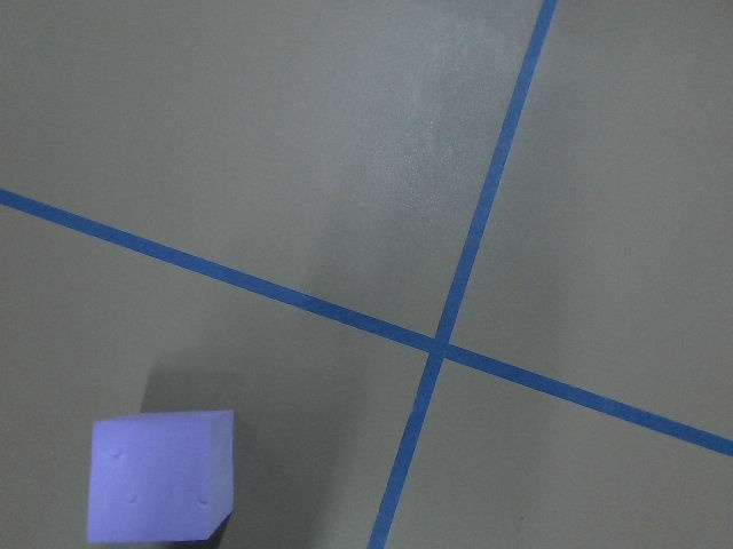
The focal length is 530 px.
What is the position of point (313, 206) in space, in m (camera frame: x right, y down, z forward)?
(-0.037, -0.046, 0.367)

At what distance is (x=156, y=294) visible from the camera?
0.352m

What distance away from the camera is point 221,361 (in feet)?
1.132

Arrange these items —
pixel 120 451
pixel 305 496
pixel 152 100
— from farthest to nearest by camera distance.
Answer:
pixel 152 100
pixel 305 496
pixel 120 451

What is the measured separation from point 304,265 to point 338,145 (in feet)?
0.296

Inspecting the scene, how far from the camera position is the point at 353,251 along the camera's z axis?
36.2 centimetres

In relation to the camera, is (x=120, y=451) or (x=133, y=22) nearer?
(x=120, y=451)

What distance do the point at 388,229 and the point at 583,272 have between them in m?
0.138

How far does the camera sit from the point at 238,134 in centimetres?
37.5

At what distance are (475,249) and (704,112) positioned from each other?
0.673 ft

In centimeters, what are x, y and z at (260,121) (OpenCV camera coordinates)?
(-7.6, -10.8, 37.7)

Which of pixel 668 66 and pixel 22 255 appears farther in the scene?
pixel 668 66

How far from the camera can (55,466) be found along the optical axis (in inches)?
12.97

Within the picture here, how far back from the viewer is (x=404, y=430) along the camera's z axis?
341 mm

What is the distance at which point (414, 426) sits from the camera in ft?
1.120

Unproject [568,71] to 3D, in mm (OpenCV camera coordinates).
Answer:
(150, -150, 393)

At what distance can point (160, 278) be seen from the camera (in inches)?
13.93

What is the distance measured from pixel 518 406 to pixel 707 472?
13.0 cm

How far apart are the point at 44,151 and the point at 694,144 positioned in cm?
46.5

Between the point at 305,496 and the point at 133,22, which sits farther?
the point at 133,22

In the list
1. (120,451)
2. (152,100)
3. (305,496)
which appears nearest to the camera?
(120,451)

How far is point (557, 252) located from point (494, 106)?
0.115 metres

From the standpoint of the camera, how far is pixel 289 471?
334mm
